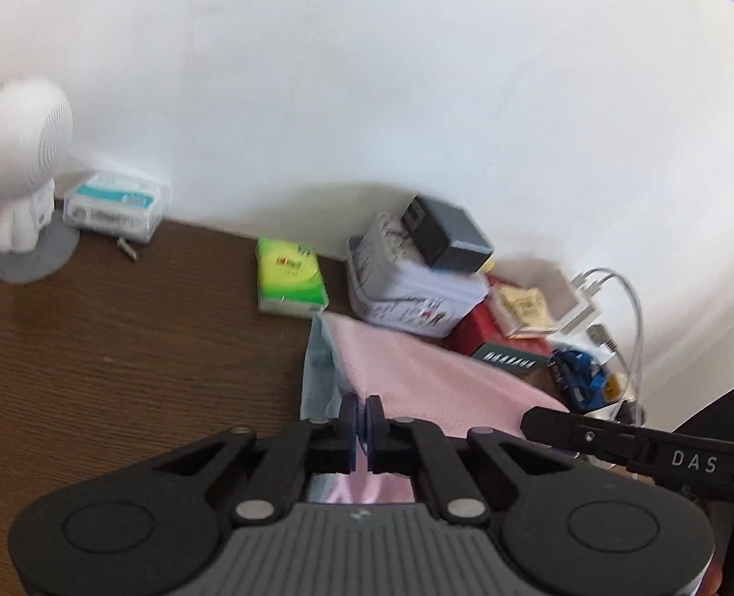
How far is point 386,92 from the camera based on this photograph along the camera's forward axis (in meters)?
0.222

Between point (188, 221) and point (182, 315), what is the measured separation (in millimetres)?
96

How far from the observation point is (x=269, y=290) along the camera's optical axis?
23.9 cm

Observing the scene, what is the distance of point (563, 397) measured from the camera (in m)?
0.351

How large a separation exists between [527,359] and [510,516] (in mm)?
294

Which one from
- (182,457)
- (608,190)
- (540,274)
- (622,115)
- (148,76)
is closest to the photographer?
(182,457)

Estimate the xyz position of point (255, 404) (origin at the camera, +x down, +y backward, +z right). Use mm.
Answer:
(63, -201, -66)

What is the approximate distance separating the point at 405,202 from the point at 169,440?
0.248 metres

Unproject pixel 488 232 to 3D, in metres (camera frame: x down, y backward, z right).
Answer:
(-0.064, -0.332, 0.117)

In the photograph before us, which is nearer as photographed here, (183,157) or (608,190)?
(183,157)

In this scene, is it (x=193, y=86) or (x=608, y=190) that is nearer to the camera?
(x=193, y=86)

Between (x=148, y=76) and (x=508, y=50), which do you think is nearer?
(x=148, y=76)

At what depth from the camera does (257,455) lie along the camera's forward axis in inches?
3.21

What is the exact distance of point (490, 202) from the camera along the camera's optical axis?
12.05 inches

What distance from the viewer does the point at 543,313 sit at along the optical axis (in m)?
0.327

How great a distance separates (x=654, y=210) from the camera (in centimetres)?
32.9

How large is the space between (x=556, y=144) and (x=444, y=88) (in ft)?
0.385

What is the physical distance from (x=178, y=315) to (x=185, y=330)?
0.012 metres

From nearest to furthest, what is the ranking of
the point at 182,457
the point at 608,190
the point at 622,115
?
the point at 182,457
the point at 622,115
the point at 608,190

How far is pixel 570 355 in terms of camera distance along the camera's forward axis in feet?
1.200

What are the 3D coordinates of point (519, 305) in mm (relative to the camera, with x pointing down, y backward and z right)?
(6, -323, 145)

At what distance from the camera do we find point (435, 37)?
0.193m
